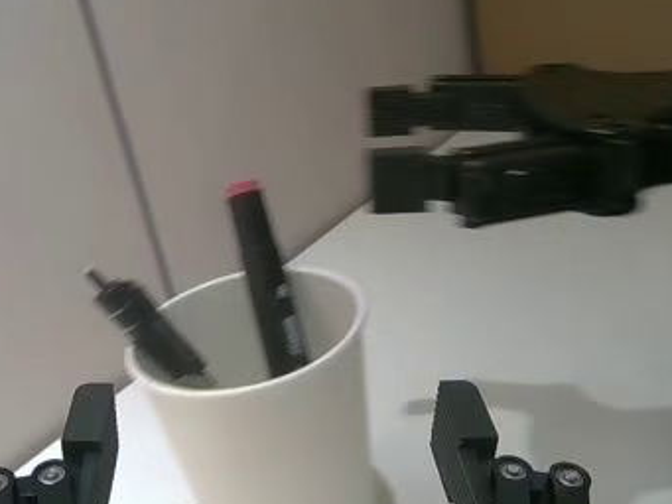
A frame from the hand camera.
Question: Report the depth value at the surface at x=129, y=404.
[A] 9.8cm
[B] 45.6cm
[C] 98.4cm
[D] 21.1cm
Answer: [B] 45.6cm

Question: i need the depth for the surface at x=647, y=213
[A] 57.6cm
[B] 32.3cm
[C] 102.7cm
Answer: [A] 57.6cm

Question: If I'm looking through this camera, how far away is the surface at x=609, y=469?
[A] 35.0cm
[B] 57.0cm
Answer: [A] 35.0cm

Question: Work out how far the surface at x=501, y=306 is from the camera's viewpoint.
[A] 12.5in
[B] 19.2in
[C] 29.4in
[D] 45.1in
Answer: [B] 19.2in

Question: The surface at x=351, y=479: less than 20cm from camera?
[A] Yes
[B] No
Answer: [B] No

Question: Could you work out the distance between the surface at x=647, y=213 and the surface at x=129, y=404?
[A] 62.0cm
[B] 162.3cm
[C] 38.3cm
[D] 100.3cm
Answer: [C] 38.3cm

